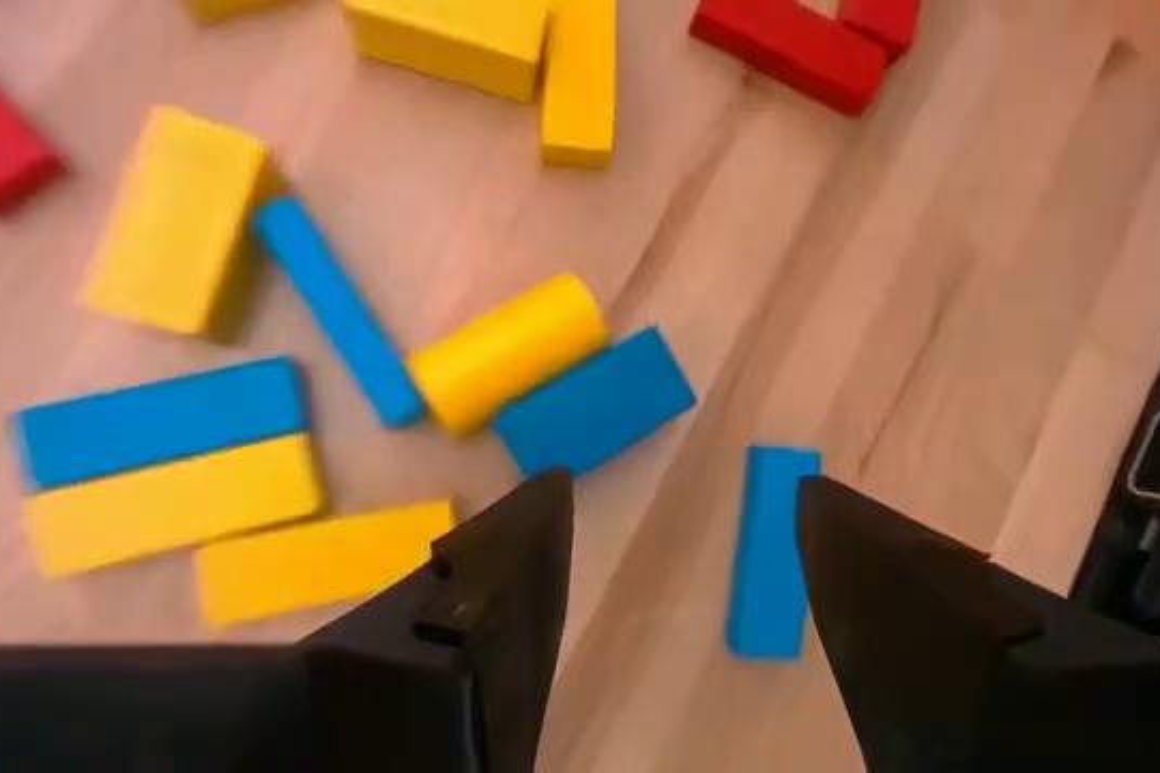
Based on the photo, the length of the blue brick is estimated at 2.4 inches.
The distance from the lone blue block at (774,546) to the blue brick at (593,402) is 3.4 inches.
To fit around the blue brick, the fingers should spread 1.2 inches.
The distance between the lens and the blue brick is 8.8 inches.
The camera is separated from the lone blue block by 9.8 inches.
